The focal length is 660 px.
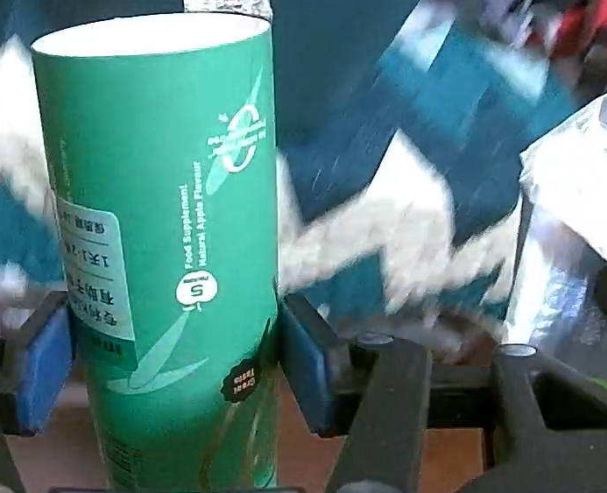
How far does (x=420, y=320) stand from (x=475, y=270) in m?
0.215

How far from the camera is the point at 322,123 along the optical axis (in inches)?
17.88

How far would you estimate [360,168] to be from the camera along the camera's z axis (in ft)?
1.536

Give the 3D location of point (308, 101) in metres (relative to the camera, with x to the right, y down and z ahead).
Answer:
(0.004, -0.093, 0.417)

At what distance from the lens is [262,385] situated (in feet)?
0.426

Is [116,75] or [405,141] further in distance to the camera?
[405,141]

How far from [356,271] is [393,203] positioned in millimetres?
77

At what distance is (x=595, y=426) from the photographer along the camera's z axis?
8.4cm

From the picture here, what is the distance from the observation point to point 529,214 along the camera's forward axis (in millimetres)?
205

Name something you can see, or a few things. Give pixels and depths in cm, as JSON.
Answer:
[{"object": "green cardboard tube", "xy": [163, 215], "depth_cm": 9.9}]

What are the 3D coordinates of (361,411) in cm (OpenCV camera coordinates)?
(0.8, 2.2, 8.6)

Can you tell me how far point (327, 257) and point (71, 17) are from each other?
10.35 inches

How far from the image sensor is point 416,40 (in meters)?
0.609

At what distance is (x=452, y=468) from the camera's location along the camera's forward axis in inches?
32.59

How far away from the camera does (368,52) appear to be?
1.288 feet

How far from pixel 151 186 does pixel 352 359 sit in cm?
4.6

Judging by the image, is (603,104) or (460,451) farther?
(460,451)

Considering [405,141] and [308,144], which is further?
[405,141]
